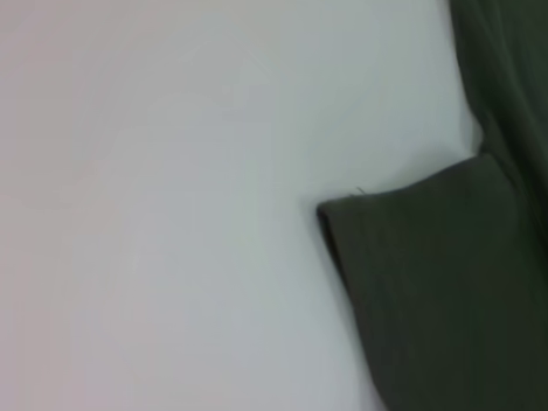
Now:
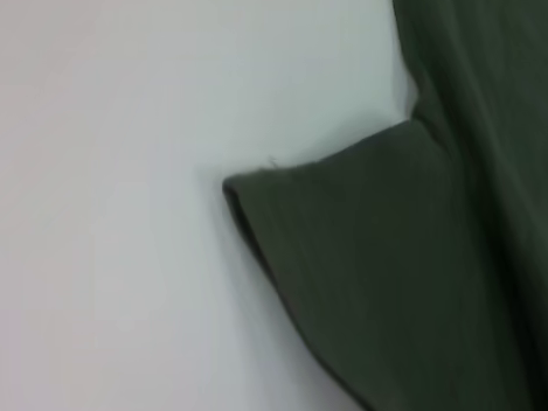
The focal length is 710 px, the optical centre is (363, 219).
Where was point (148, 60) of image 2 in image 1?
[251, 101]
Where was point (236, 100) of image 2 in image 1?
[325, 136]
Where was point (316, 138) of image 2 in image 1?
[393, 169]
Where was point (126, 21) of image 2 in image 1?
[232, 68]
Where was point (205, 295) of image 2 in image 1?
[305, 306]
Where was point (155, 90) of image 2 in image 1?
[258, 127]
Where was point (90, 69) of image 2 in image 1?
[205, 109]
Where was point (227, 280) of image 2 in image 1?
[323, 294]
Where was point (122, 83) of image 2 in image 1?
[231, 121]
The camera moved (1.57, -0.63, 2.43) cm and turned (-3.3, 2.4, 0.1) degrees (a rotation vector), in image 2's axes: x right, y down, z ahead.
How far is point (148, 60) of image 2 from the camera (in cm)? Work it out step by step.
In image 1: (251, 101)
Lens distortion: small
Without the rotation = (251, 101) rotated by (3.3, -2.4, -0.1) degrees = (219, 58)
Parallax in x = 219 - 148 = 71 px
Pixels from centre = 219 - 363 = -144 px
Depth = (focal length * move right - pixels from centre * move ahead) / parallax = (710 * 1.57 - (-144) * 2.43) / 71 = (1114.7 - (-349.92)) / 71 = 1464.62 / 71 = 20.6 cm
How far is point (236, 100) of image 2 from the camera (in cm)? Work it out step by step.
In image 1: (325, 136)
Lens distortion: small
Without the rotation = (325, 136) rotated by (3.3, -2.4, -0.1) degrees = (294, 94)
Parallax in x = 294 - 236 = 58 px
Pixels from centre = 294 - 363 = -69 px
Depth = (focal length * move right - pixels from centre * move ahead) / parallax = (710 * 1.57 - (-69) * 2.43) / 58 = (1114.7 - (-167.67)) / 58 = 1282.37 / 58 = 22.1 cm
